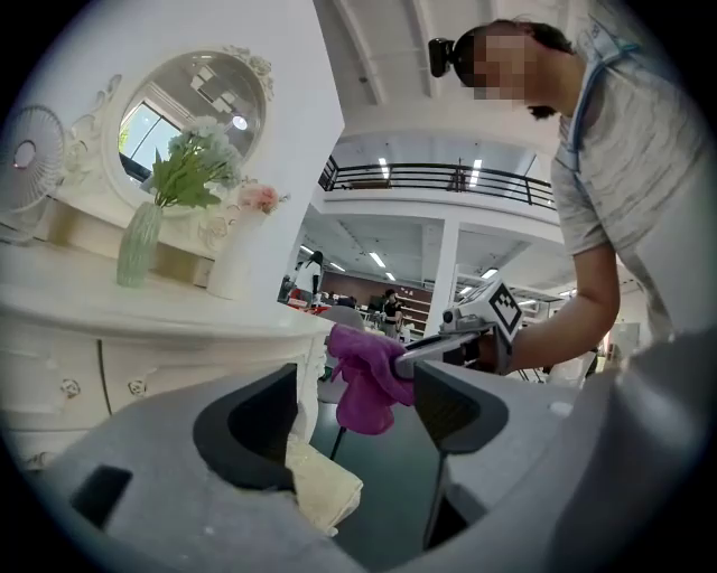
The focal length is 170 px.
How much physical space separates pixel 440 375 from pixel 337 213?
3.293 metres

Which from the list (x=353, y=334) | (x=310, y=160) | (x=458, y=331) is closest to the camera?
(x=353, y=334)

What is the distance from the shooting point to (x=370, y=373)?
15.6cm

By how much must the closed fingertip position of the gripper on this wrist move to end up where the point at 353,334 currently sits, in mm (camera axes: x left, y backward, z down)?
(12, -55, -4)

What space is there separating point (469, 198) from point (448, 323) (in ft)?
9.235

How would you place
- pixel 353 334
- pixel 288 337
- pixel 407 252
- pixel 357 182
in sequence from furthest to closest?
pixel 407 252 > pixel 357 182 > pixel 288 337 > pixel 353 334

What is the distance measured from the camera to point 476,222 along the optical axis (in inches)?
82.76

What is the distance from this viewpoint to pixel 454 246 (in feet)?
7.155

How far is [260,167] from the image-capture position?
52.1 centimetres

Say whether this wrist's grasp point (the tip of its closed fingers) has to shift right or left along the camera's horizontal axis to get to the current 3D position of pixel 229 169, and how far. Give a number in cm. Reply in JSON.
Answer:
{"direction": "left", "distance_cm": 22.4}

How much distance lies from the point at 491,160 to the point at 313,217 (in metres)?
4.049

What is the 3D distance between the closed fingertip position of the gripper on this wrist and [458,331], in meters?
0.142

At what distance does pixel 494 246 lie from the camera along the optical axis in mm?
2822

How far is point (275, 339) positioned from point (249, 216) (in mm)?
304

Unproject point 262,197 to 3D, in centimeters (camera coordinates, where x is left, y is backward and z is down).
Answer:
(22.8, -35.0, -21.0)

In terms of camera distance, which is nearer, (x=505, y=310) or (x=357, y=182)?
(x=505, y=310)

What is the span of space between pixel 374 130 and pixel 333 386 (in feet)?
15.935

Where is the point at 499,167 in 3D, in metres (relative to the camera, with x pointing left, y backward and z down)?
(-2.959, -2.486, -2.459)

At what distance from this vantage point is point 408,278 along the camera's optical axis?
4684mm

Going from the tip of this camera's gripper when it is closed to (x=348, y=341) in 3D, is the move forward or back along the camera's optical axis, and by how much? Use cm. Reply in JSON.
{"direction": "forward", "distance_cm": 4.7}

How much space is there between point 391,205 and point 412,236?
1.113 metres

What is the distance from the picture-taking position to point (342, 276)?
497.2cm

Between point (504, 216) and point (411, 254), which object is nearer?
point (504, 216)

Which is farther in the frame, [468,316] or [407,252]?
[407,252]

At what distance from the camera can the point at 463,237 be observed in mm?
2883

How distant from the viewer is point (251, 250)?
386 mm

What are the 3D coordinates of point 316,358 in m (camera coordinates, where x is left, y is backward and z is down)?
(0.114, -0.439, 0.207)
